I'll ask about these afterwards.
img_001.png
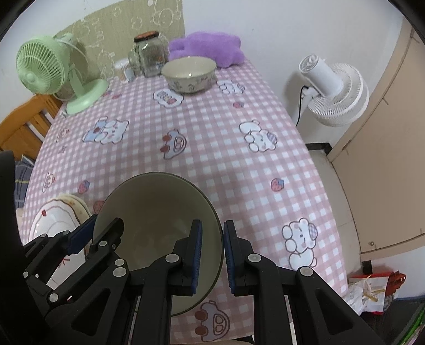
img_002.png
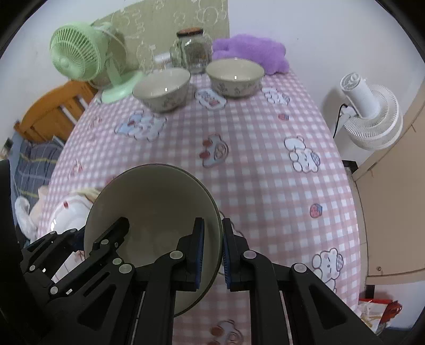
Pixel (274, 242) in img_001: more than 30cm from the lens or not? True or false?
False.
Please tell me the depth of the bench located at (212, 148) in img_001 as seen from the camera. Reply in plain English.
29.6cm from the camera.
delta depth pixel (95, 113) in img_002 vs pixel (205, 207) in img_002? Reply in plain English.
27.1cm behind.
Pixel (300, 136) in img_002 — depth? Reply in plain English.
Roughly 27.7cm.
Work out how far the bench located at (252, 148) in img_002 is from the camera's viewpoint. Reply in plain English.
The bench located at (252, 148) in img_002 sits about 27.1cm away.
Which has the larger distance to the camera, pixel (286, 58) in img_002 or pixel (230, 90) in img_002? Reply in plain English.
Pixel (286, 58) in img_002 is further away.
